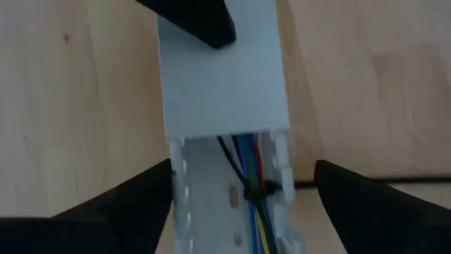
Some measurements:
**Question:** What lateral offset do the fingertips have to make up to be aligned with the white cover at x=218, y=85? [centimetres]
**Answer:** Just about 1.4 cm left.

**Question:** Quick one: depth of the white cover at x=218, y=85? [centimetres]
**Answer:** Looks like 9.1 cm.

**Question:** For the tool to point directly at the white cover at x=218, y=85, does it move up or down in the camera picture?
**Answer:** Up, toward the white cover at x=218, y=85.

